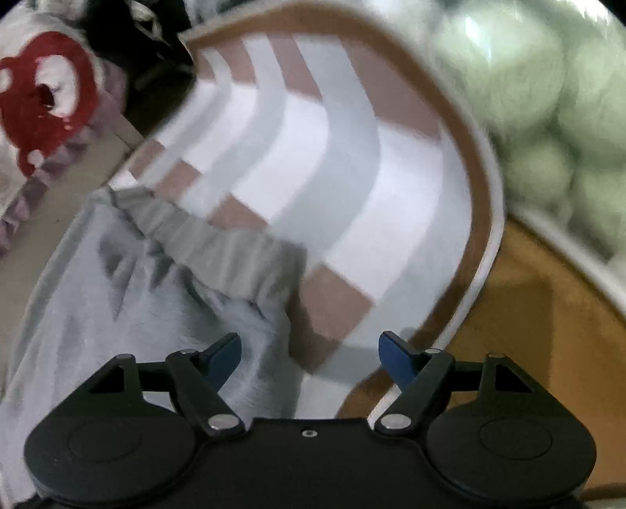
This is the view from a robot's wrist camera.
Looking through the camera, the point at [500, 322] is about 6.5 inches away.
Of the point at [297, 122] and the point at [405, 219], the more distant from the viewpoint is the point at [297, 122].
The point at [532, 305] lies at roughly 6.2 inches from the camera.
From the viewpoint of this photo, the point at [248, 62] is 10.1 inches away.
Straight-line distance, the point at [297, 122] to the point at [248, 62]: 4.1 inches.
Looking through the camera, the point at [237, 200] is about 11.1 inches away.
